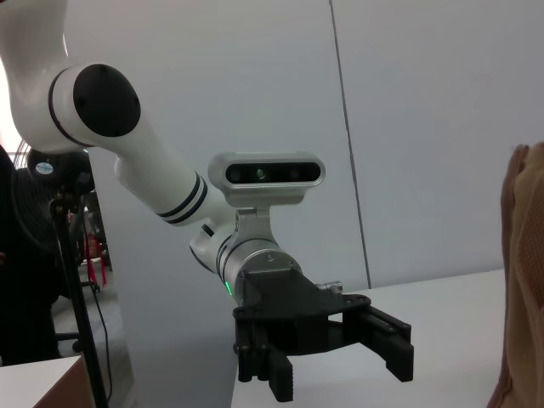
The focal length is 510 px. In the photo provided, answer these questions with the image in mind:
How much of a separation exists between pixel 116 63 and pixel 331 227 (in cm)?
43.5

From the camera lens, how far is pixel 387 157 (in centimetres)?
82.4

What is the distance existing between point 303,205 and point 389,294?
199mm

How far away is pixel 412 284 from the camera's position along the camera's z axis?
84.7cm

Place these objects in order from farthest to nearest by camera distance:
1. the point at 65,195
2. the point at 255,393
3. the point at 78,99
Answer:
1. the point at 65,195
2. the point at 255,393
3. the point at 78,99

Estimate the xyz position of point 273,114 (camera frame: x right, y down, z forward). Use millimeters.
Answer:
(-7, -146, 824)

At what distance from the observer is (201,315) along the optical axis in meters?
0.886

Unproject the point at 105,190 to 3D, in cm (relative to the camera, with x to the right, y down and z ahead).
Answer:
(-28.5, -2.4, 85.8)

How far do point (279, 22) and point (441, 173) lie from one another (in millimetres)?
348

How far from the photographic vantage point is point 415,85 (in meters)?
0.801

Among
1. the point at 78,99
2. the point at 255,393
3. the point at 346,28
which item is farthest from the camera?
the point at 346,28

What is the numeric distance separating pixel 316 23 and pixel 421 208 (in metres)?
0.335

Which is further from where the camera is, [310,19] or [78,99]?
[310,19]

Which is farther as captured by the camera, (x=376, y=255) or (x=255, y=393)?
(x=376, y=255)

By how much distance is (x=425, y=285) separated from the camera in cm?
83.5

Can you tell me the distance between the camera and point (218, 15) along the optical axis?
0.804 metres

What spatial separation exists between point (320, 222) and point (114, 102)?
48.7 centimetres

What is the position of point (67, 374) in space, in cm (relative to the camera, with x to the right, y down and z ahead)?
(-36.8, 29.7, 91.2)

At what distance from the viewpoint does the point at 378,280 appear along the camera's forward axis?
86.0 centimetres

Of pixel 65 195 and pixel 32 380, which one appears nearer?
pixel 32 380

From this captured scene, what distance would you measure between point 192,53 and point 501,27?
0.471 metres

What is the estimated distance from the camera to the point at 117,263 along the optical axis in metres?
0.878

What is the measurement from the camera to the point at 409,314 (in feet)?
2.395
